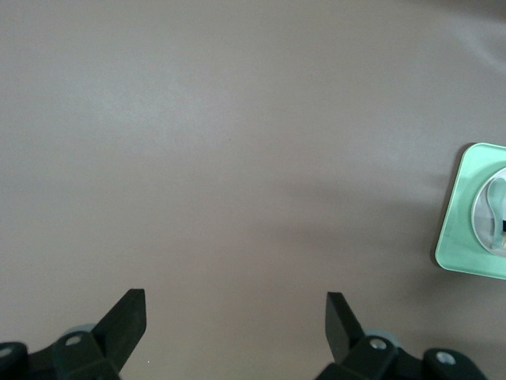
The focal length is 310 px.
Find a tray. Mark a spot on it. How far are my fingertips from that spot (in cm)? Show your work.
Where the fingertips would meet: pixel (236, 309), depth ≈ 16.4 cm
Tray: pixel (458, 229), depth ≈ 62.3 cm
Ahead = object depth - fingertip depth = 62.3 - 16.4 = 45.9 cm
Right of the fingertips ≈ 42.8 cm
Down from the fingertips ≈ 1.3 cm
Straight-line distance = √(ahead² + right² + down²) = √(45.9² + 42.8² + 1.3²) = 62.8 cm
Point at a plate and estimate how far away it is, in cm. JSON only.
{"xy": [484, 207], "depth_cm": 61.2}
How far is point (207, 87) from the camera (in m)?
0.583
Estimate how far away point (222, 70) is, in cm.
57.9
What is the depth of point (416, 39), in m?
0.578
